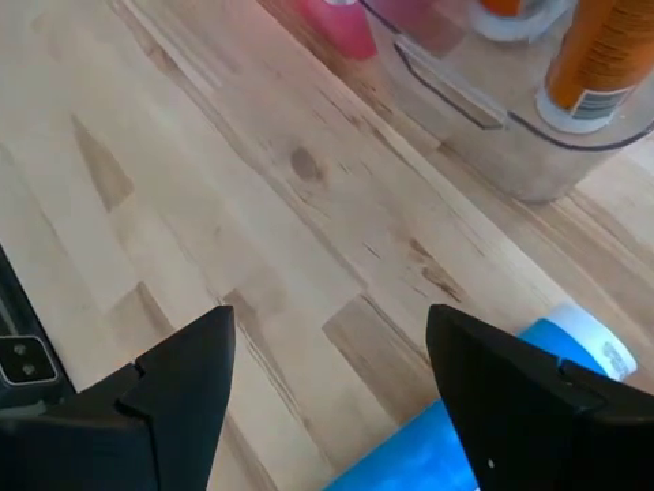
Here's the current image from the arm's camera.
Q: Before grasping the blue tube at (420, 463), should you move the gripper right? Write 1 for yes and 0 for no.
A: 1
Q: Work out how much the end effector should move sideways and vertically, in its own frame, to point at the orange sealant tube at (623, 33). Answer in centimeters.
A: It's 13.1cm right and 7.6cm up in the gripper's frame.
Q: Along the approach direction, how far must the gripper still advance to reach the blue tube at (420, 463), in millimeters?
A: Around 79mm forward.
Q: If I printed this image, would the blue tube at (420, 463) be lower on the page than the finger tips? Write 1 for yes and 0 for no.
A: 1.
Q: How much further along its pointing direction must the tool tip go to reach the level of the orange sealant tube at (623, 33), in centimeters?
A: Approx. 11.4cm.
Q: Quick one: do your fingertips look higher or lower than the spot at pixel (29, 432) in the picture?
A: The fingertips are higher in the picture.
